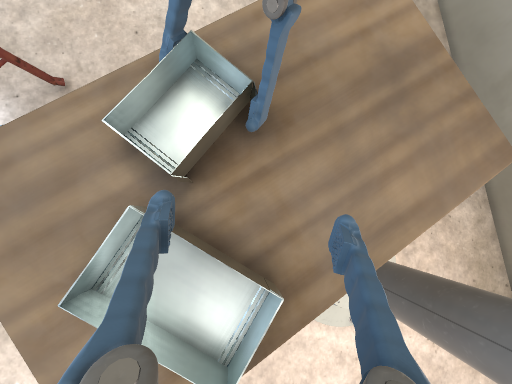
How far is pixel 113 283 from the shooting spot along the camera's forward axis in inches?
9.69

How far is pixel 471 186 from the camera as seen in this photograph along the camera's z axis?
313mm

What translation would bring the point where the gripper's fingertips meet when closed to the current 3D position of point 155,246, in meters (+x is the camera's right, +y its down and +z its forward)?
(-0.052, 0.006, -0.061)

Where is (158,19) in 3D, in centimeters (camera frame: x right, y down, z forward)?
(-46.9, -83.0, 104.0)

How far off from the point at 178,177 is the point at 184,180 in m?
0.020

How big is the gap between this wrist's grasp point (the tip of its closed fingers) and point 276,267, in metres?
0.122

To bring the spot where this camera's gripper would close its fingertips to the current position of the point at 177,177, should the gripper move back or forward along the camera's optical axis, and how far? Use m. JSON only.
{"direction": "forward", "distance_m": 0.053}

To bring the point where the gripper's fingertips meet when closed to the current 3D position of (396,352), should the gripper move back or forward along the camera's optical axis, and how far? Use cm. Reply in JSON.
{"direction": "back", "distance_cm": 10.0}

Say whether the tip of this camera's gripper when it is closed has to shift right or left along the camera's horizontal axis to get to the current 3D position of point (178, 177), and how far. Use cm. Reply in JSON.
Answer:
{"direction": "left", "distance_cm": 8.1}

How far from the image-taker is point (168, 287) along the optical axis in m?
0.252

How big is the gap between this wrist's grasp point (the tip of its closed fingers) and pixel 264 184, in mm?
108

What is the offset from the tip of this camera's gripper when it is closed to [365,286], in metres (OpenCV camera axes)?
(0.054, 0.024, -0.070)

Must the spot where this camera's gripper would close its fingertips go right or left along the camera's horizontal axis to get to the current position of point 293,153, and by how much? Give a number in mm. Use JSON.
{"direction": "right", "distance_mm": 50}

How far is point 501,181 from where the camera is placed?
1.086 meters

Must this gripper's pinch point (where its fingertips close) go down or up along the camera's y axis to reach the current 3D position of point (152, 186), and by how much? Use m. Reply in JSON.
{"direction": "up", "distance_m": 0.029}

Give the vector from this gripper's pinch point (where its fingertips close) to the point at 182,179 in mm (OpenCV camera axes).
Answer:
(-81, -36, 65)

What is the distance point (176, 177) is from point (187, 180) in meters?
0.018

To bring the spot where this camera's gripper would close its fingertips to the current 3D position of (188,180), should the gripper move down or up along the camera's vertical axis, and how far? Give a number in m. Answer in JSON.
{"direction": "up", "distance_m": 0.035}

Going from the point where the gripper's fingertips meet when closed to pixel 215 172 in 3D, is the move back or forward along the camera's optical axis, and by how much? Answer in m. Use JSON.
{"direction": "forward", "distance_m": 0.097}
